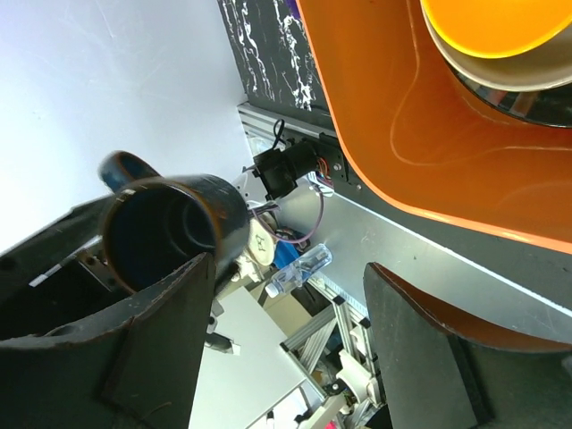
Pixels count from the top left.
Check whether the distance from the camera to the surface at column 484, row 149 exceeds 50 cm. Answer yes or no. no
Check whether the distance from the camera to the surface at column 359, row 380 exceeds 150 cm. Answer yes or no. no
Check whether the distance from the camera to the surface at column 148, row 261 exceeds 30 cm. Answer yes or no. no
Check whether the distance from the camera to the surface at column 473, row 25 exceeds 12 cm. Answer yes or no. yes
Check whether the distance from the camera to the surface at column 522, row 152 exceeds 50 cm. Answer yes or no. no
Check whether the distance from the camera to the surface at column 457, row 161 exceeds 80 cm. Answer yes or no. no
